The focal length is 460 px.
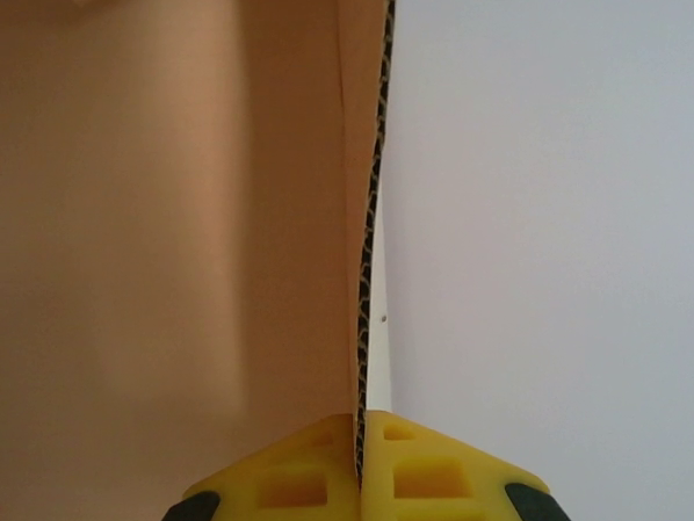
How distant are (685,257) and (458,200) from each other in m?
0.198

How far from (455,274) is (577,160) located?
152 millimetres

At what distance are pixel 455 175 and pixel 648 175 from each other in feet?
0.528

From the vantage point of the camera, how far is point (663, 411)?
1.385 feet

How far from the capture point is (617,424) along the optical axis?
440mm

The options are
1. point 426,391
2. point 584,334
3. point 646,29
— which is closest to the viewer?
point 646,29

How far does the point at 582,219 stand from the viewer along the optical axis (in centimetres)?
40.7

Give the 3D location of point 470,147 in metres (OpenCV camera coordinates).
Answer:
(0.116, -0.106, 0.426)

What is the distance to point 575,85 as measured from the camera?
38.4cm

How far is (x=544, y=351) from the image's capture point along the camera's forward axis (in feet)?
1.470

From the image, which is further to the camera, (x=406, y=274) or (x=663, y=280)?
(x=406, y=274)

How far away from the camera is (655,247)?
0.392m

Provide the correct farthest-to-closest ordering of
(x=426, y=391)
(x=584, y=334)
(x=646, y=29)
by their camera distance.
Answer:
(x=426, y=391)
(x=584, y=334)
(x=646, y=29)

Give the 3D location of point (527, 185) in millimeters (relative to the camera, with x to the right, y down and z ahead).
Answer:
(166, -69, 417)

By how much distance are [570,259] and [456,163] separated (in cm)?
13.9

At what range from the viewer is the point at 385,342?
1.647ft

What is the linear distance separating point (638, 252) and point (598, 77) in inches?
6.11

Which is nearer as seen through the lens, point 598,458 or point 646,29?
point 646,29

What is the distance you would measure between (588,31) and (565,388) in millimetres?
326

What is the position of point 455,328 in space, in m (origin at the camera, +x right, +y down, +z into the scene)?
(0.114, 0.072, 0.476)

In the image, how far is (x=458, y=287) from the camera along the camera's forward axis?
1.523 feet

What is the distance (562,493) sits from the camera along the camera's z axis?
479 mm

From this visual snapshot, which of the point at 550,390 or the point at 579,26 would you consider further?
the point at 550,390
